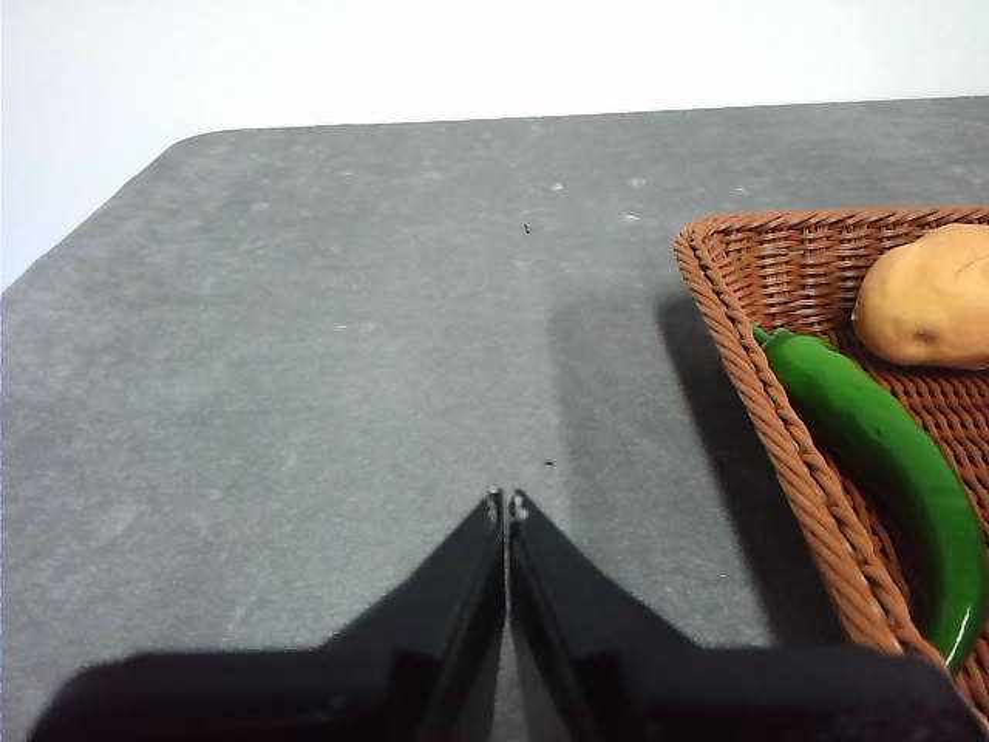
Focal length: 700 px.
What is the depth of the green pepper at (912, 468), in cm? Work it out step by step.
Physical span ≈ 3.0 cm
Opposite edges: (867, 494), (941, 452)
Span in the image = √((941 − 867)² + (494 − 452)²) = 85 px
Distance from the camera = focal length × physical span ÷ span in the image = 700 × 3.0 ÷ 85 = 24.7 cm
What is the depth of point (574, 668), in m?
0.073
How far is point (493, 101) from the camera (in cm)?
72.3
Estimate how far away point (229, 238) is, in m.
0.510
